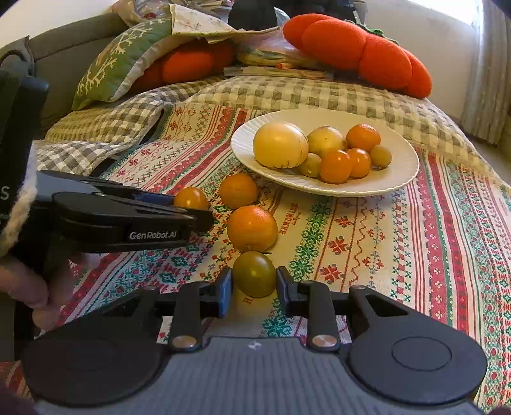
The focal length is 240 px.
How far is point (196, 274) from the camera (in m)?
0.181
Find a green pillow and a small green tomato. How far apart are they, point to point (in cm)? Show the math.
Green pillow: at (128, 64), depth ~ 38.3 cm
Small green tomato: at (255, 274), depth ~ 13.7 cm
Difference across the image ~ 45.4 cm
Depth difference = 38.3 - 13.7 = 24.6 cm
Total distance = sqrt(difference across the image**2 + depth difference**2) = sqrt(45.4**2 + 24.6**2) = 51.6 cm
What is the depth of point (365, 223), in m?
0.202
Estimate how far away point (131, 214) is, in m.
0.105
